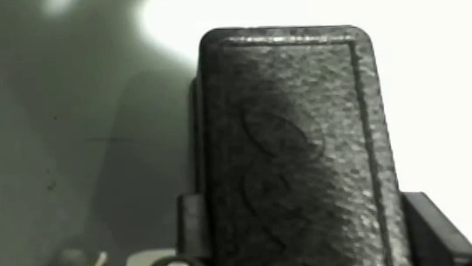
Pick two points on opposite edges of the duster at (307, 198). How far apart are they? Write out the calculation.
True span ≈ 4.7 cm
Opposite edges: (207, 215), (396, 185)
Apparent span = √((396 − 207)² + (215 − 185)²) = 191 px
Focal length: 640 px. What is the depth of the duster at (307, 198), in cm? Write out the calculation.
Depth = focal length × true span / apparent span = 640 × 4.7 / 191 = 15.7 cm
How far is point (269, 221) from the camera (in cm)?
15.2
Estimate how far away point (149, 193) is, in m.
0.207
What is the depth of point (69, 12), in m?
0.221
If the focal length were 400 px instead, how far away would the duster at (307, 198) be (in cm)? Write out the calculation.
Depth = focal length × true span / apparent span = 400 × 4.7 / 191 = 9.8 cm
